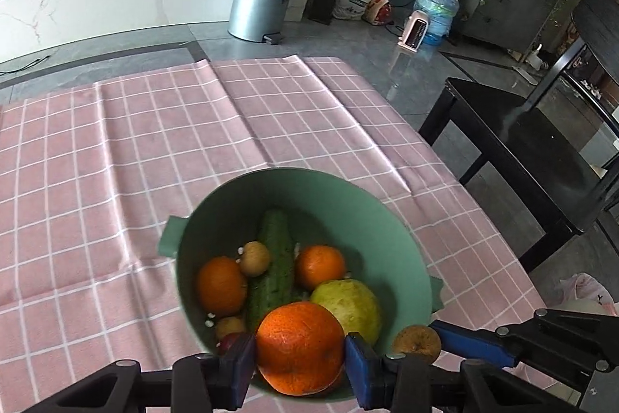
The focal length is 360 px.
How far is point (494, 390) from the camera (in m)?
0.083
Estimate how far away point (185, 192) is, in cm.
36.5
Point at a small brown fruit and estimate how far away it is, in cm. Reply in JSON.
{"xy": [416, 339], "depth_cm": 18.6}
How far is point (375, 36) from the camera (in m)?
1.816
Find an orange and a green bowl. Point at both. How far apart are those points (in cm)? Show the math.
Orange: pixel (300, 339), depth: about 13.8 cm
Green bowl: pixel (327, 209), depth: about 33.7 cm
Offset in the image plane: about 7.8 cm
Depth offset = 33.7 - 13.8 = 19.9 cm
Total distance = sqrt(offset in the image plane^2 + depth offset^2) = sqrt(7.8^2 + 19.9^2) = 21.4 cm
